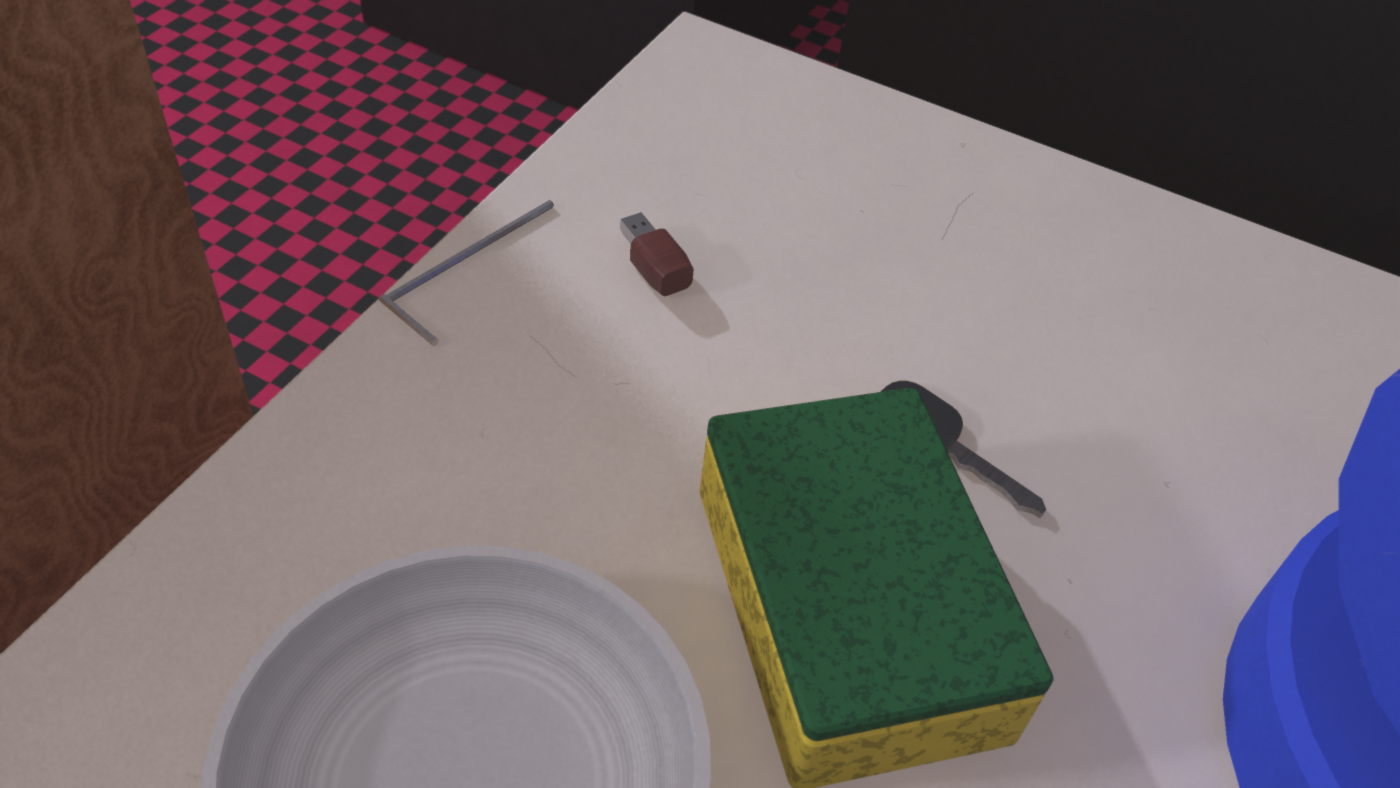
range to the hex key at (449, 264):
41 centimetres
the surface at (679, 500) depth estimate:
36 centimetres
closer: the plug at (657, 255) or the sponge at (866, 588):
the sponge
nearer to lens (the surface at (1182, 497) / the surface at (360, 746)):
the surface at (360, 746)
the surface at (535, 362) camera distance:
39 centimetres
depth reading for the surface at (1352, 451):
27 centimetres
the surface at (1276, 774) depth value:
29 centimetres
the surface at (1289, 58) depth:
66 centimetres
